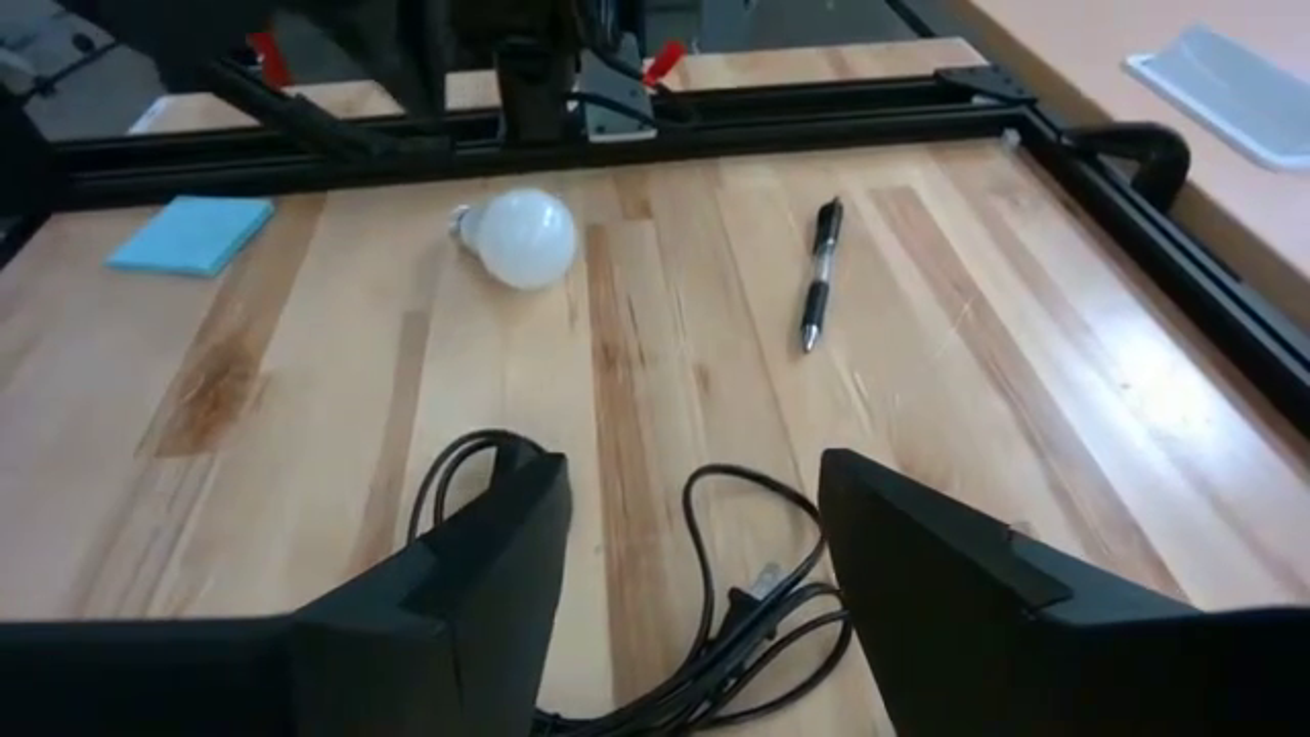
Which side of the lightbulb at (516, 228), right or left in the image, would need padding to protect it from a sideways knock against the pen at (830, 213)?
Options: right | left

right

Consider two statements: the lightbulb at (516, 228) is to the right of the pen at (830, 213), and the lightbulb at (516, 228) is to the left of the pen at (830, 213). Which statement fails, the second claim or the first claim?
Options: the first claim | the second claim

the first claim

